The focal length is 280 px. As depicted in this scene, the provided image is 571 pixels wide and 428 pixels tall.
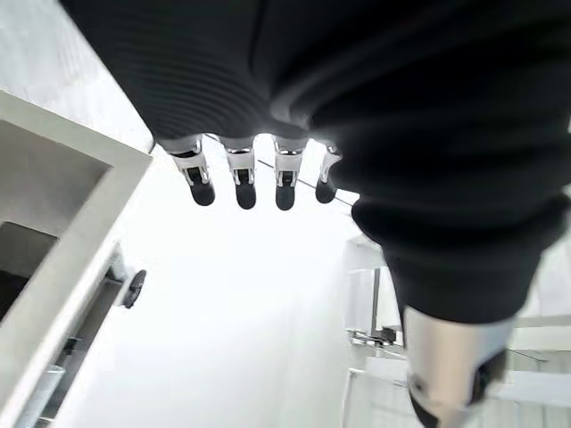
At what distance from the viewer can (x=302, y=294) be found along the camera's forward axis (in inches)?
73.20

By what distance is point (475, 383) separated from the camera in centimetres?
8.1

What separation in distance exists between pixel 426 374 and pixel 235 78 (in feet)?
0.332

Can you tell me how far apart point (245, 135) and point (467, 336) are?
0.096 m

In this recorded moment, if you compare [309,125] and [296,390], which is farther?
[296,390]

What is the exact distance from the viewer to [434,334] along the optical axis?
7.4 centimetres

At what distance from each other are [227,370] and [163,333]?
411 millimetres

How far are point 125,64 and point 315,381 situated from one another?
6.680 ft

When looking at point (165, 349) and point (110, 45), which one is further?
point (165, 349)

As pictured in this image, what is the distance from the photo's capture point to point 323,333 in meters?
1.894

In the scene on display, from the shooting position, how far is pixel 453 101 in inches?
1.81

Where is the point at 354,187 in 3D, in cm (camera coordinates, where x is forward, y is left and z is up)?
(7.1, -1.6, 1.1)

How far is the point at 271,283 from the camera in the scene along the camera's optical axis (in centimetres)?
175.6

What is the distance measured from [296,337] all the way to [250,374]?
0.354 metres

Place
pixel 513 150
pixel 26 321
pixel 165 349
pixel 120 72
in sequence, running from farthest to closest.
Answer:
pixel 165 349, pixel 26 321, pixel 120 72, pixel 513 150

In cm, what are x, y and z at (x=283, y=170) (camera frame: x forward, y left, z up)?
(16.8, 0.5, 3.5)

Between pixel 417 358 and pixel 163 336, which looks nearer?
pixel 417 358

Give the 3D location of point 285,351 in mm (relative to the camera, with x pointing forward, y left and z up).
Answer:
(1737, 44, -765)

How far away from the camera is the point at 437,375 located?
0.083m

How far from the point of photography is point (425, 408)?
0.095 m

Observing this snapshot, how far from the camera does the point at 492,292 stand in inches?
2.39

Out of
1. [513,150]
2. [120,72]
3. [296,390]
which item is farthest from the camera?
[296,390]

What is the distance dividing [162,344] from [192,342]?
14.4 centimetres
